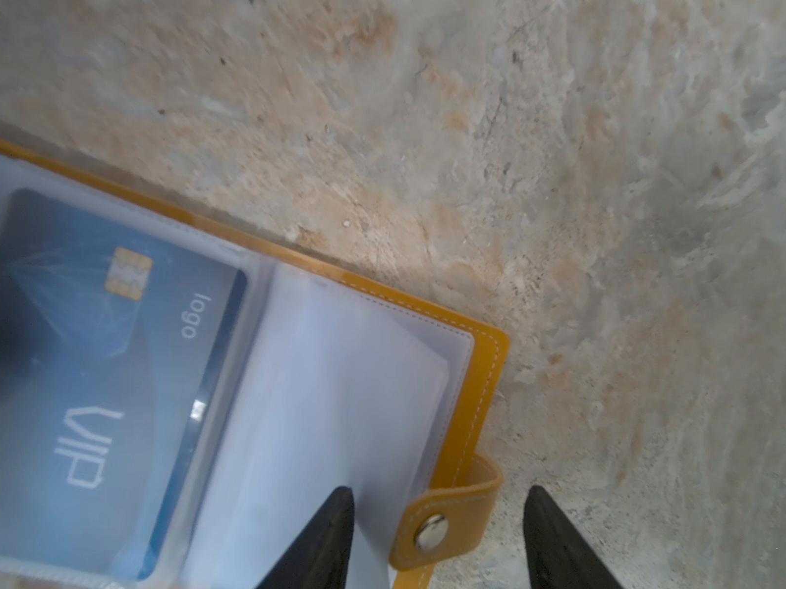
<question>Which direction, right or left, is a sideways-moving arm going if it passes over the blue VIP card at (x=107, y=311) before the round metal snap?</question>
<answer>right</answer>
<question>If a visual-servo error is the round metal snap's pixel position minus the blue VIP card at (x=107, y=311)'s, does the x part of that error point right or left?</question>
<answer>right</answer>
